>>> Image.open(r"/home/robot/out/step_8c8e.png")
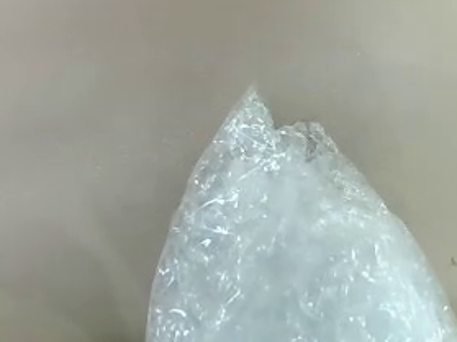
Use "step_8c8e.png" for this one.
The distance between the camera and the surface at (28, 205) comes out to 166 millimetres.
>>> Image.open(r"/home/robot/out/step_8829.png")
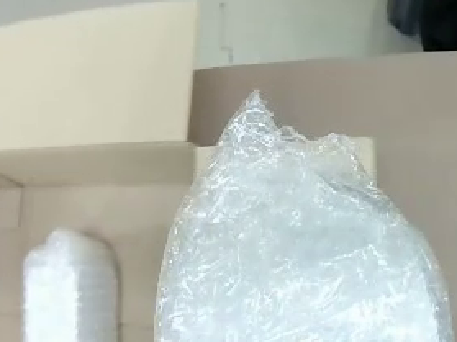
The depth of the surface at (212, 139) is 521 millimetres.
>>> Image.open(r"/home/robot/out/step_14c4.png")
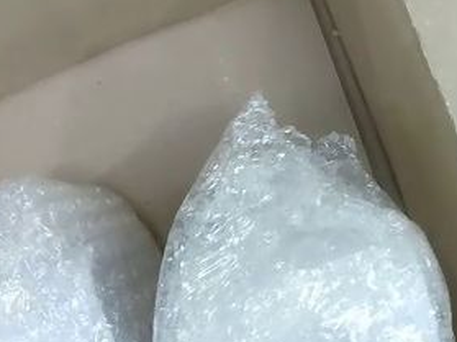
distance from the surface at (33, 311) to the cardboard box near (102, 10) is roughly 108 millimetres
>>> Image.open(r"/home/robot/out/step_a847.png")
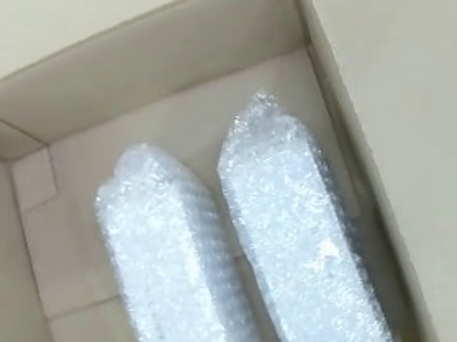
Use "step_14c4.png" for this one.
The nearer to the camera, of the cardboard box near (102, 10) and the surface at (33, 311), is the surface at (33, 311).
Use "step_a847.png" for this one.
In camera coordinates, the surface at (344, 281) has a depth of 292 millimetres.
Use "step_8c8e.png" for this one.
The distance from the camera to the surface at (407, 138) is 161 millimetres.
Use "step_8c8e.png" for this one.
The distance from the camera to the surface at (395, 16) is 156 millimetres.
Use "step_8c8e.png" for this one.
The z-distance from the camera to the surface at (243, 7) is 157 millimetres.
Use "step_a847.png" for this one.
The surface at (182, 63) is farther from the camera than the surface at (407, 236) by 115 millimetres.
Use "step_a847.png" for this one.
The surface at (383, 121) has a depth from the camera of 277 millimetres.
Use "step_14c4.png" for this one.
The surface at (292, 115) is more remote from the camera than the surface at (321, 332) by 141 millimetres.
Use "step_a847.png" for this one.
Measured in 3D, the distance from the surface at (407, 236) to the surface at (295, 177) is 68 millimetres.
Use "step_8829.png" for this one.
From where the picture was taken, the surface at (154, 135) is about 418 millimetres away.
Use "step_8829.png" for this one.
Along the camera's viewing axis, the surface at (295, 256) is 95 millimetres out.
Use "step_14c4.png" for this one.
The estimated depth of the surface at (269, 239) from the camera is 100 millimetres.
